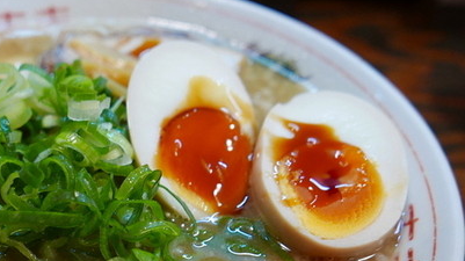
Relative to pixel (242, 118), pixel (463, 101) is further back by 0.095 m.
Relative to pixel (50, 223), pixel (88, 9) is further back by 0.099 m.
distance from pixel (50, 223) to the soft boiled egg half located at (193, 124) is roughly 0.061 m
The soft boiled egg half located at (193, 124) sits 0.331 m from the camera.
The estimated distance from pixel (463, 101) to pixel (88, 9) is 0.150 m.
